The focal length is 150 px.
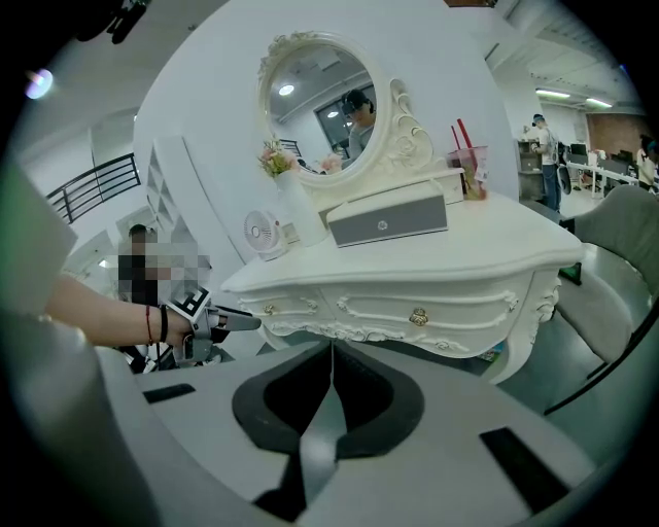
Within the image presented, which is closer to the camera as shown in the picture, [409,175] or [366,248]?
[366,248]

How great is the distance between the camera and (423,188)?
0.890 feet

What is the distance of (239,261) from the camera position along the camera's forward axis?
116.5 cm

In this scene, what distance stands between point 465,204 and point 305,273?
446mm

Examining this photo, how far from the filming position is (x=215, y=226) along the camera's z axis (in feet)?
3.359

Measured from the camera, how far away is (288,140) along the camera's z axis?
557 mm

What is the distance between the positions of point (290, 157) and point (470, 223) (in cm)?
47.9

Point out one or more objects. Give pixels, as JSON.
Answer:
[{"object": "oval mirror", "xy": [321, 108]}]

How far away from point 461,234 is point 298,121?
705 mm

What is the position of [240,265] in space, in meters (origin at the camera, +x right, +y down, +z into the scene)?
(-0.749, 0.005, 1.171)

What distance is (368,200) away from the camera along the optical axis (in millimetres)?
366

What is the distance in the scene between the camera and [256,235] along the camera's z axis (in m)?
0.514

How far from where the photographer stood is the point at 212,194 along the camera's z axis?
930mm

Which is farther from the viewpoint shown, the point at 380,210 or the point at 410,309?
the point at 380,210

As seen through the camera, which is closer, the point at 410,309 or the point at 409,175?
the point at 410,309

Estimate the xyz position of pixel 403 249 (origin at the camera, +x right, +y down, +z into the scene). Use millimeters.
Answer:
(126, -26, 256)

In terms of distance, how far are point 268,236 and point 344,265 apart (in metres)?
0.329

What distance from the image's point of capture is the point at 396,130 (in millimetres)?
383
